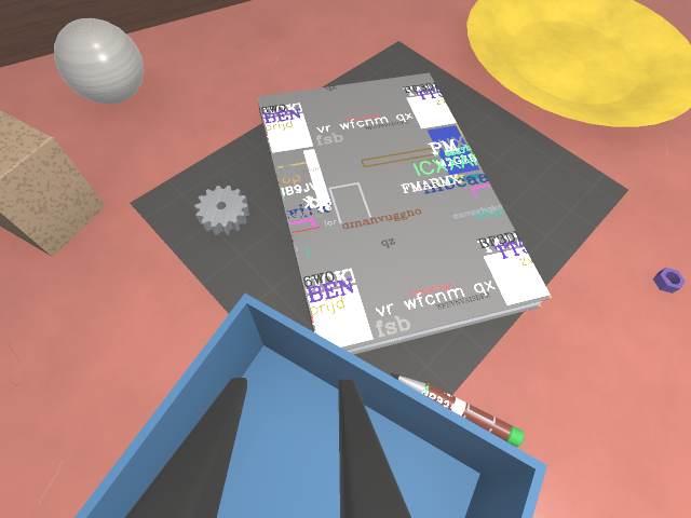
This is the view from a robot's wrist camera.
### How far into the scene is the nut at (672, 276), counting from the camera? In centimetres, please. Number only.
31.8

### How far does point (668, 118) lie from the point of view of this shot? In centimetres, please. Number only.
37.7

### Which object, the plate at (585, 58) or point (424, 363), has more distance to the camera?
plate at (585, 58)

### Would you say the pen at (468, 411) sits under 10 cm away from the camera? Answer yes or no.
No.

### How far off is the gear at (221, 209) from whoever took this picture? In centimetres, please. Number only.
31.7

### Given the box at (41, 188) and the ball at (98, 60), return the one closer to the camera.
box

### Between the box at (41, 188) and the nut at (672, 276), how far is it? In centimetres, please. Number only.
45.6

